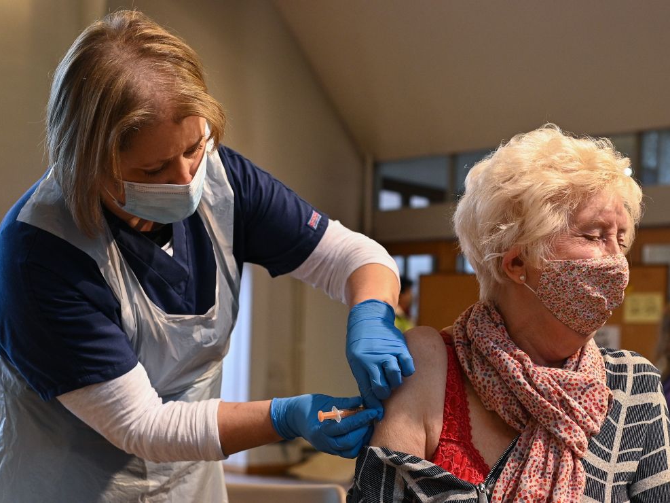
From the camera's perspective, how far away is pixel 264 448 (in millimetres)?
5988

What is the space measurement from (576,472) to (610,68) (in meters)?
3.55

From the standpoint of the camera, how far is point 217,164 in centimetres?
152

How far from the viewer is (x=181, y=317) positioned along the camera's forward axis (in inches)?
56.8

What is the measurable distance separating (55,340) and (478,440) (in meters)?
0.75

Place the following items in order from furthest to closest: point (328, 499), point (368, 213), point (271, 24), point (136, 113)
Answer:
point (368, 213)
point (271, 24)
point (328, 499)
point (136, 113)

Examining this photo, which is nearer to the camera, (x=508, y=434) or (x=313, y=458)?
(x=508, y=434)

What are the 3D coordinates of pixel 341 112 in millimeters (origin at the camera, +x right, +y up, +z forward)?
(48, 989, 5215)

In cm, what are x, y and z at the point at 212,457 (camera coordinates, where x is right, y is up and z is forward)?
(-22, -36, 129)

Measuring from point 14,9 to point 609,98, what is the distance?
11.0ft

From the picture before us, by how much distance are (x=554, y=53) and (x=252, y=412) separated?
3512 mm

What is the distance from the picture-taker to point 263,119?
16.9 ft

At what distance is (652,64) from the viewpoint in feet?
13.6

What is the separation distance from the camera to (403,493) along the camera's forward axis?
1.21 metres

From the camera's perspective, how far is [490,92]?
182 inches

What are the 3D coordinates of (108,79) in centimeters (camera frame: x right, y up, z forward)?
(-38, 29, 122)

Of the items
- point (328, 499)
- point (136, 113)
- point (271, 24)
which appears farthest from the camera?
point (271, 24)

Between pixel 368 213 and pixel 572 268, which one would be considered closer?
pixel 572 268

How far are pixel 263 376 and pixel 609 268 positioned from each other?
4.84 m

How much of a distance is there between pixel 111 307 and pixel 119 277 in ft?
0.20

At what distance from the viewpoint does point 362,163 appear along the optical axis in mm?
5603

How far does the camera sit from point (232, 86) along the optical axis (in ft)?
16.0

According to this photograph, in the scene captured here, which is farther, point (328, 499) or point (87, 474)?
point (328, 499)
